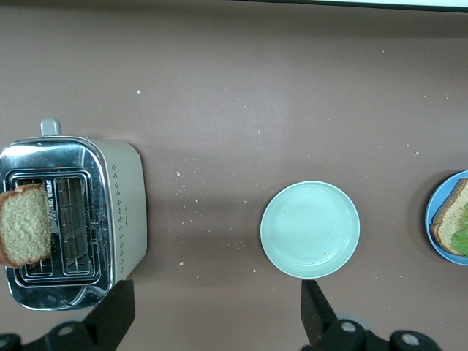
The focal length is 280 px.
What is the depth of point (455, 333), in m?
0.609
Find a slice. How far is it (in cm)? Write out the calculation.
Pixel: (25, 232)
Opposite edges: (25, 185), (25, 264)
Apparent span = 264 - 185 = 79 px
Real span ~ 10.5 cm
Depth = focal length * real span / apparent span = 280 * 10.5 / 79 = 37.2 cm
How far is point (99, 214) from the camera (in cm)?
38.9
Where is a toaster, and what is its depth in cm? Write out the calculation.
Pixel: (90, 177)
Opposite edges: (68, 136), (80, 308)
Apparent span = sqrt((80 - 68)**2 + (308 - 136)**2) = 172 px
Real span ~ 24.3 cm
Depth = focal length * real span / apparent span = 280 * 24.3 / 172 = 39.6 cm
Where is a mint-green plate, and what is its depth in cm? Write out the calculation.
Pixel: (309, 227)
Opposite edges: (265, 252), (354, 207)
Apparent span = sqrt((354 - 265)**2 + (252 - 207)**2) = 100 px
Real span ~ 19.9 cm
Depth = focal length * real span / apparent span = 280 * 19.9 / 100 = 55.7 cm
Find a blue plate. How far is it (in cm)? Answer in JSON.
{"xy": [442, 193], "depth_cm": 56.7}
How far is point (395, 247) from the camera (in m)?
0.589
